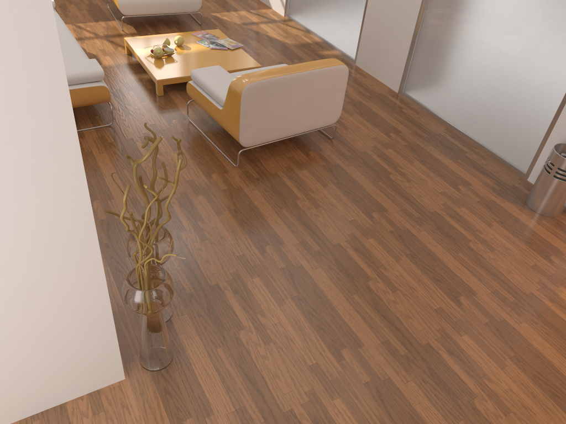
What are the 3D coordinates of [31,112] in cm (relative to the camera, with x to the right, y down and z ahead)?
(-66, -26, 128)

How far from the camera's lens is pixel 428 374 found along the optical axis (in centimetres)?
233

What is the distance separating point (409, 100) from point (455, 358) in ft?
9.45

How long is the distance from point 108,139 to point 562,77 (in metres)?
3.23

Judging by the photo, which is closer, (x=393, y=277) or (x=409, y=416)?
(x=409, y=416)

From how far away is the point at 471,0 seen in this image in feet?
12.5

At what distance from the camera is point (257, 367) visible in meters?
2.27

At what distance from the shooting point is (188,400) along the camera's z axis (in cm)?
211

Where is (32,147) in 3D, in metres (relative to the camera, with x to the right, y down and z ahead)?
(-0.68, -0.18, 1.34)

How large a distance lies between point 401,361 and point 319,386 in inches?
17.1

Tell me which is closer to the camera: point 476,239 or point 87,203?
point 87,203

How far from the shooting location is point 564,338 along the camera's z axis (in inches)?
101

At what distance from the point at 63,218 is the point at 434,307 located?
6.39ft

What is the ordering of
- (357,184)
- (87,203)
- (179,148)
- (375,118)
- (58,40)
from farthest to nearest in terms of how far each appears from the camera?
(375,118) → (357,184) → (179,148) → (87,203) → (58,40)

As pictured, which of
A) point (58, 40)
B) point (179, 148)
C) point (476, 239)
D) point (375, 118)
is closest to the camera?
point (58, 40)

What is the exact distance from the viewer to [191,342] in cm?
234

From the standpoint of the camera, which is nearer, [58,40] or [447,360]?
[58,40]

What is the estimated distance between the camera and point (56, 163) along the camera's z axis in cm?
140

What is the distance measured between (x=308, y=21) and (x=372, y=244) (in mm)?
3719

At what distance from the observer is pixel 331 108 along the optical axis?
3.67 meters

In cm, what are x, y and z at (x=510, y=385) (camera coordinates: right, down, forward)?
(108, 82, 232)

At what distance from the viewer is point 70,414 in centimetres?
202

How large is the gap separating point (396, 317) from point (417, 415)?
55 cm
